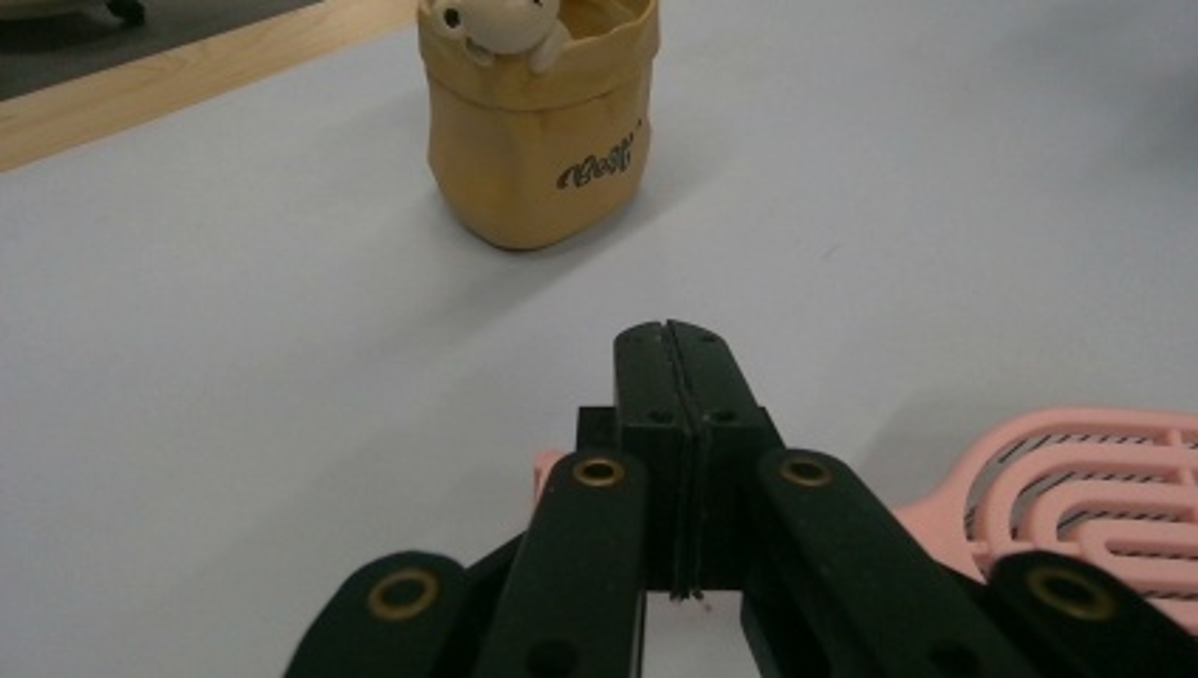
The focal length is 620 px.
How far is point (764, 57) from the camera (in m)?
0.321
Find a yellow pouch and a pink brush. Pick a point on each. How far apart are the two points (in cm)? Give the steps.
Yellow pouch: at (538, 137), depth ≈ 19.4 cm
Pink brush: at (1092, 501), depth ≈ 14.9 cm
Difference in the image plane ≈ 17.5 cm
Depth difference = 19.4 − 14.9 = 4.5 cm
Total distance = √(difference in the image plane² + depth difference²) = √(17.5² + 4.5²) = 18.1 cm
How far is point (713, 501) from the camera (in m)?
0.075
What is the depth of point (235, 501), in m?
0.174
